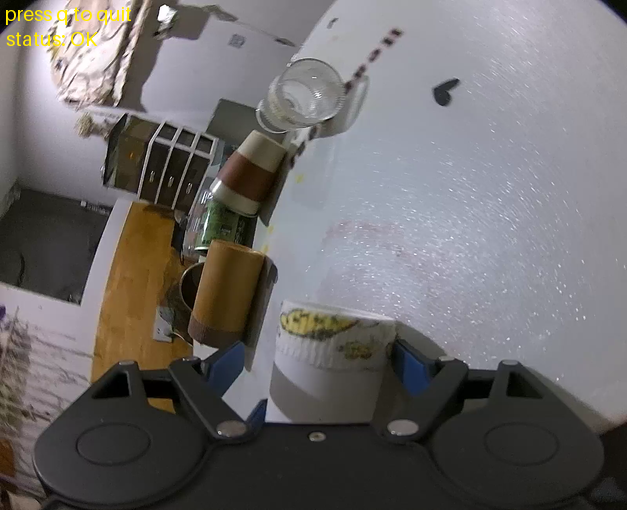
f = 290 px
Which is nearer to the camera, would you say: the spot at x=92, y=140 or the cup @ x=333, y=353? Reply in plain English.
Depth-wise, of the spot at x=92, y=140 and the cup @ x=333, y=353, the nearer is the cup @ x=333, y=353.
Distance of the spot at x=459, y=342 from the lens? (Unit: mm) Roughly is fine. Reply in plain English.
Along the camera's viewing axis, the spot at x=459, y=342 is 129mm out.
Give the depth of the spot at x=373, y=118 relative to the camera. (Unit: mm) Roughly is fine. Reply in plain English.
The depth of the spot at x=373, y=118 is 226mm.
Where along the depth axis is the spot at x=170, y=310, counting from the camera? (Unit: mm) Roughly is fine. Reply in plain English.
The picture puts the spot at x=170, y=310 at a depth of 1174mm.
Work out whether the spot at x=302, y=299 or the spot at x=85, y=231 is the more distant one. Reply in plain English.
Comparing the spot at x=85, y=231 and the spot at x=302, y=299, the more distant object is the spot at x=85, y=231.
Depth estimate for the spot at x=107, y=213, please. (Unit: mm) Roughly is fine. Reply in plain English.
Looking through the camera, the spot at x=107, y=213 is about 1346mm away.
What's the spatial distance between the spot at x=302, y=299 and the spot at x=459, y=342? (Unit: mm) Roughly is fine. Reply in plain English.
Taking depth into account, the spot at x=302, y=299 and the spot at x=459, y=342 are 158mm apart.
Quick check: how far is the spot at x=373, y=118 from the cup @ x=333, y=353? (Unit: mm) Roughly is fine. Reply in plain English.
From the spot at x=373, y=118 to the cup @ x=333, y=353 it is 201mm.
